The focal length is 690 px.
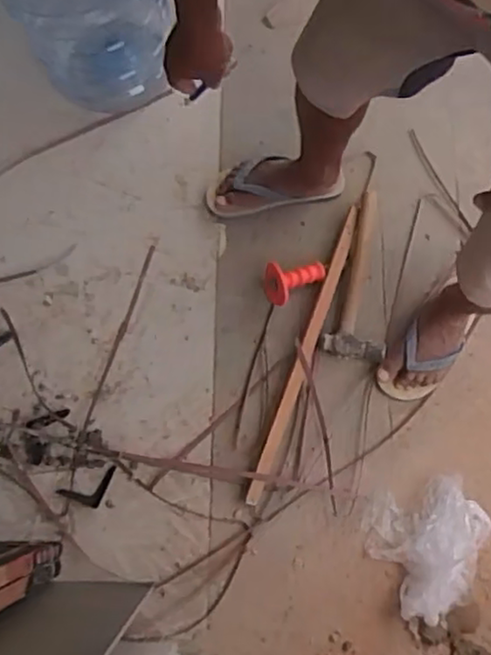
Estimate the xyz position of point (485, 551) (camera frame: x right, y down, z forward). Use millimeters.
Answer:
(413, 384, 1196)

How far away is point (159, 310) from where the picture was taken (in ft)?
4.201

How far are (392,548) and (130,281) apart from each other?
26.09 inches

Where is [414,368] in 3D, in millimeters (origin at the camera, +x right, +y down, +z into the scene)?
(295, 71, 1205)

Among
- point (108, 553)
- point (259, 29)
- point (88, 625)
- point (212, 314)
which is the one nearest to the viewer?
point (88, 625)

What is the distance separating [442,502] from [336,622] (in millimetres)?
260

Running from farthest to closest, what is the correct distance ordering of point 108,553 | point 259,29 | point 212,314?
1. point 259,29
2. point 212,314
3. point 108,553

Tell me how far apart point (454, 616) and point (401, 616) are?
98mm

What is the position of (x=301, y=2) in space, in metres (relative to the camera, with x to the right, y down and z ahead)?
(0.120, -0.697, 1.453)

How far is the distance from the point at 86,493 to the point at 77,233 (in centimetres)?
48.2

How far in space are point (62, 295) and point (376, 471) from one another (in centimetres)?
65.6

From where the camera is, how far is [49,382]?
4.146ft

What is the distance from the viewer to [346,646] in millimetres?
1145

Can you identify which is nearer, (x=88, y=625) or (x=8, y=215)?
(x=88, y=625)

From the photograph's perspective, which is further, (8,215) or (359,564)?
(8,215)

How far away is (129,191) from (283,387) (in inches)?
19.19

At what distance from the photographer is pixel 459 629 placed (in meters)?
1.159

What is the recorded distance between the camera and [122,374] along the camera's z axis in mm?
1256

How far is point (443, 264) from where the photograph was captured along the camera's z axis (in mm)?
1307

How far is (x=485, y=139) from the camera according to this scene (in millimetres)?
1354

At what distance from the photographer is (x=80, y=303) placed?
130.4cm

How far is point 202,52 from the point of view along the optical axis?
74.9 cm
